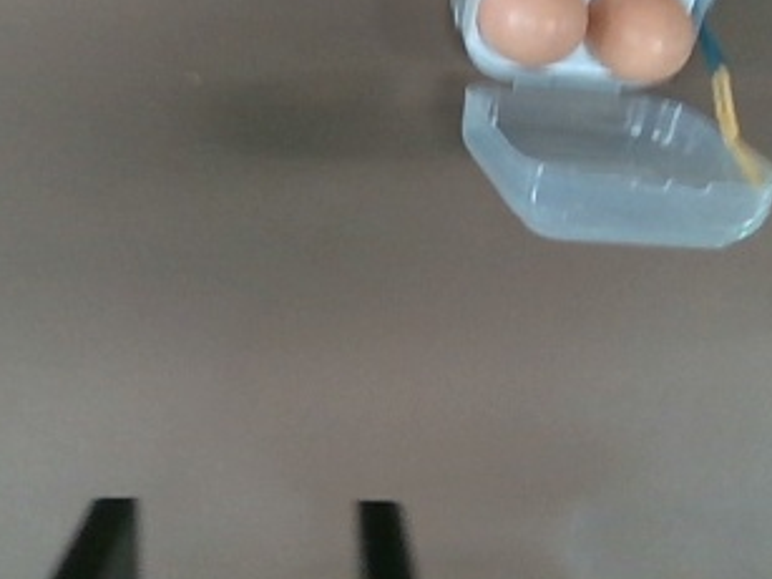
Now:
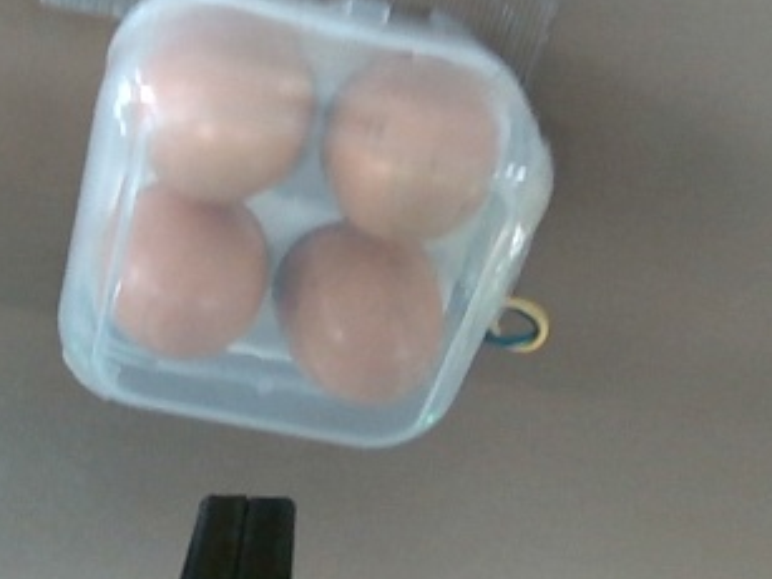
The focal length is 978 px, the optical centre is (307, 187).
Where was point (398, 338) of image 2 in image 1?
[671, 35]
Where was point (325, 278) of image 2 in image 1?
[622, 5]
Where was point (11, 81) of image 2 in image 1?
out of view
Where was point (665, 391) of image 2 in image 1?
out of view
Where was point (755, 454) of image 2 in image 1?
out of view
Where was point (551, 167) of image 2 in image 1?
out of view
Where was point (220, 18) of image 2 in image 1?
out of view
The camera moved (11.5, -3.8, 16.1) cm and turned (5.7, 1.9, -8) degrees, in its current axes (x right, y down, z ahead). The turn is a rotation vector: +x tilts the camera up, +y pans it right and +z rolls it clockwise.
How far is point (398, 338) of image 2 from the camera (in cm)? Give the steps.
Same point in image 1: (671, 35)
Lens distortion: small
With the camera's turn undone = (671, 35) rotated by (-5.7, -1.9, 8) degrees = (642, 183)
Shift in x = 642 - 398 = 244 px
Pixels from centre = 642 - 307 = 335 px
Depth = (focal length * move right - pixels from centre * move ahead) / shift = (978 * 11.5 - 335 * 16.1) / 244 = (11247 - 5393.5) / 244 = 5853.5 / 244 = 24.0 cm
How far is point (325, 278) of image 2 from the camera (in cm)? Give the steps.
Same point in image 1: (622, 5)
Lens distortion: small
With the camera's turn undone = (622, 5) rotated by (-5.7, -1.9, 8) degrees = (598, 147)
Shift in x = 598 - 325 = 273 px
Pixels from centre = 598 - 307 = 291 px
Depth = (focal length * move right - pixels from centre * move ahead) / shift = (978 * 11.5 - 291 * 16.1) / 273 = (11247 - 4685.1) / 273 = 6561.9 / 273 = 24.0 cm
